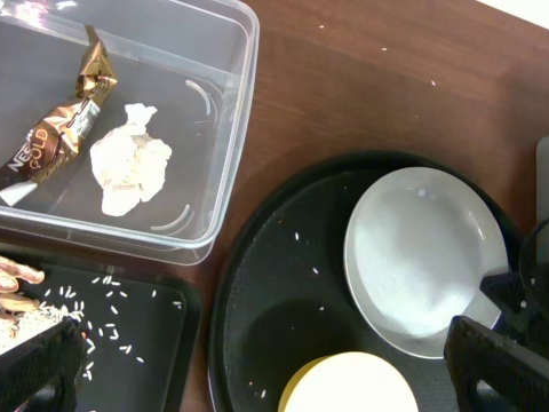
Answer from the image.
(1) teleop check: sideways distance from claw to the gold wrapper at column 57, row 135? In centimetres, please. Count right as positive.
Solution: -16.7
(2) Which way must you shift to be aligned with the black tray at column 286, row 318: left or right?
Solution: right
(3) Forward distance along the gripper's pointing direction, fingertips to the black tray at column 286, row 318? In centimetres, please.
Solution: 18.9
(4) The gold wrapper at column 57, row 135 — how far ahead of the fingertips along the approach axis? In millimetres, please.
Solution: 217
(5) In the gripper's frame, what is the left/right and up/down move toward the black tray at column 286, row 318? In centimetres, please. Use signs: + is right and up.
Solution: (1.7, -16.9)
